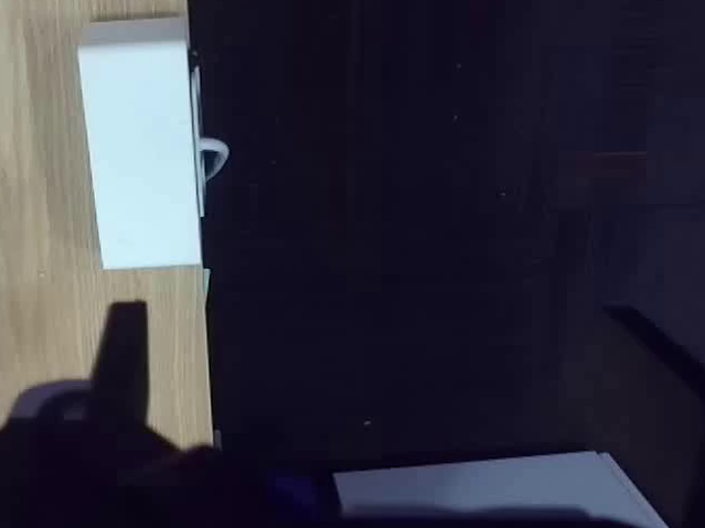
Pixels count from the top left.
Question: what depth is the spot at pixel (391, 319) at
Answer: 5.2 feet

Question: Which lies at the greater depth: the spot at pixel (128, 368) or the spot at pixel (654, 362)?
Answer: the spot at pixel (654, 362)

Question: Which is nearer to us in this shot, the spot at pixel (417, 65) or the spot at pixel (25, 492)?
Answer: the spot at pixel (25, 492)

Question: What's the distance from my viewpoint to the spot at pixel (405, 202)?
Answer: 4.9 feet

